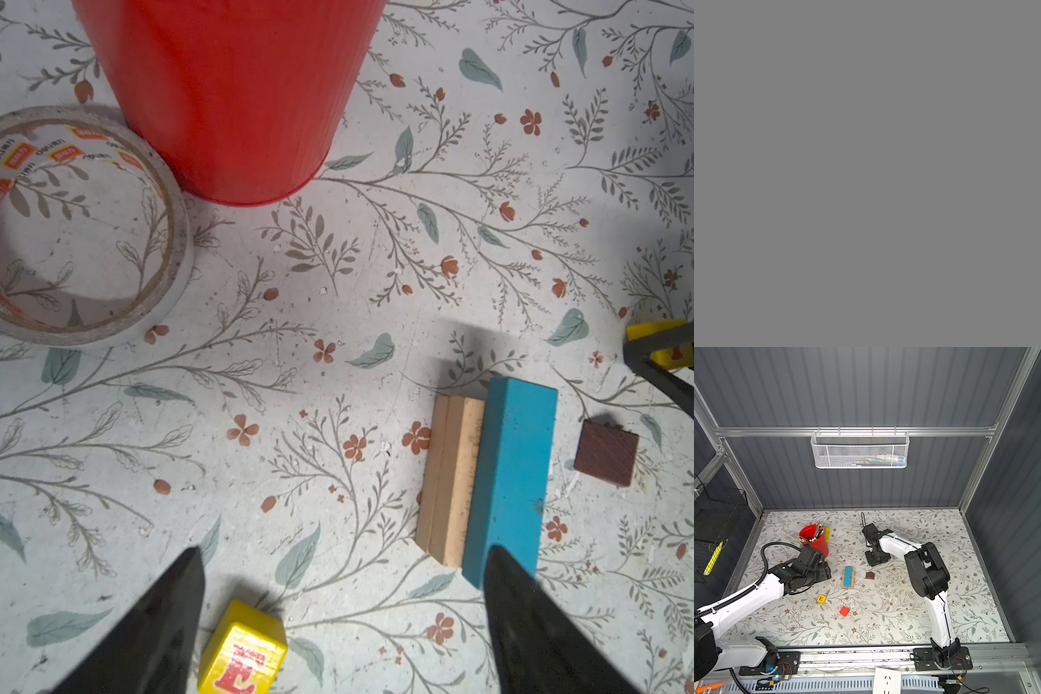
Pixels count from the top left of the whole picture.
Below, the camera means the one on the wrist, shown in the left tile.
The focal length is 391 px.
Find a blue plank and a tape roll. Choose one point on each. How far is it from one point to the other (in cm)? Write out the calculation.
Blue plank: at (511, 476), depth ~ 17.8 cm
Tape roll: at (57, 227), depth ~ 17.5 cm
Difference across the image ~ 23.1 cm
Depth difference = 17.8 - 17.5 = 0.3 cm
Straight-line distance = sqrt(difference across the image**2 + depth difference**2) = sqrt(23.1**2 + 0.3**2) = 23.1 cm
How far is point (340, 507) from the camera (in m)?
0.201
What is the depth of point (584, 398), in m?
0.246
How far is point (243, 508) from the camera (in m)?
0.189
